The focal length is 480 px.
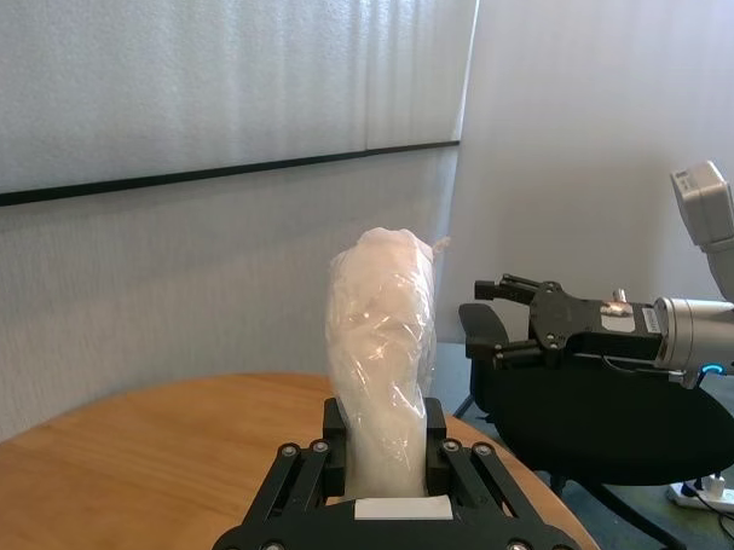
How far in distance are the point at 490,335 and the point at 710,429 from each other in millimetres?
482

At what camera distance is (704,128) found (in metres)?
1.038

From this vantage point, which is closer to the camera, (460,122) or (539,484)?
(539,484)

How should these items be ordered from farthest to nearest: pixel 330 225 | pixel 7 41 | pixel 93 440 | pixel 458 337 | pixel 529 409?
pixel 458 337, pixel 529 409, pixel 330 225, pixel 93 440, pixel 7 41

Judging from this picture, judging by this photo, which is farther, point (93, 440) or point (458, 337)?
point (458, 337)

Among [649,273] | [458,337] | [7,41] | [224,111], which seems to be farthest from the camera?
[458,337]

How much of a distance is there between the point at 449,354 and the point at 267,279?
2.707 ft

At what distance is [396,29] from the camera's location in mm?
887

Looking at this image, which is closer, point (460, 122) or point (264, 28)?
point (264, 28)

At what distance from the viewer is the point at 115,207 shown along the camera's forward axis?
518 millimetres

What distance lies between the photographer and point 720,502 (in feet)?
4.314

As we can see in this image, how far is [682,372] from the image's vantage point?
386mm

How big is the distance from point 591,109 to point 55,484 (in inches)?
47.54

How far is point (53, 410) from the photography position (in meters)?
0.504

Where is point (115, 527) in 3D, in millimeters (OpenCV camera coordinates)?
(-205, 206, 375)

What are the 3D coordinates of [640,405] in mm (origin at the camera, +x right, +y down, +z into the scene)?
(615, 294, 1075)

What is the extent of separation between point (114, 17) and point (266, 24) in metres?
0.216

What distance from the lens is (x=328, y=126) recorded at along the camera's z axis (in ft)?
2.554

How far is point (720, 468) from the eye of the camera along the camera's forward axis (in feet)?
3.050

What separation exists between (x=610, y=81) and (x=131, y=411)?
1150 mm

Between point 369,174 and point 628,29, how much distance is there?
0.665 metres

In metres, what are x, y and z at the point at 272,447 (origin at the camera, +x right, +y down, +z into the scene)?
(-0.095, 0.174, 0.471)

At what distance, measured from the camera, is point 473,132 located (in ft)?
4.037
